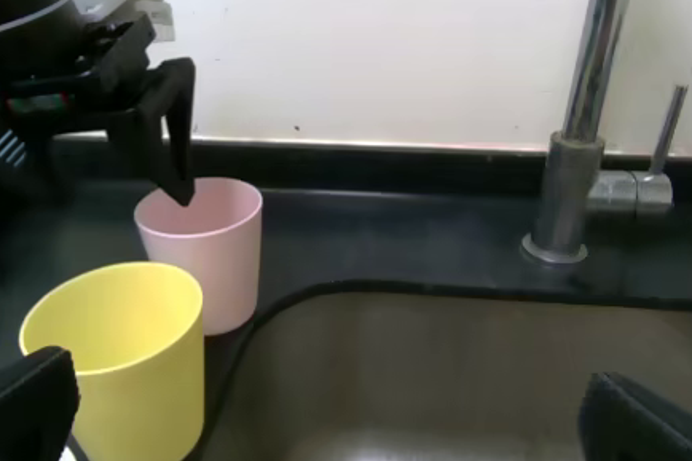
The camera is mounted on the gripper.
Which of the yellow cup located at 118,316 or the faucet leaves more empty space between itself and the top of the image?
the yellow cup
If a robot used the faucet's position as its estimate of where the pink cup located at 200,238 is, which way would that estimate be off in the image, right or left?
right
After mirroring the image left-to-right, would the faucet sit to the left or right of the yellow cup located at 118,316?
left
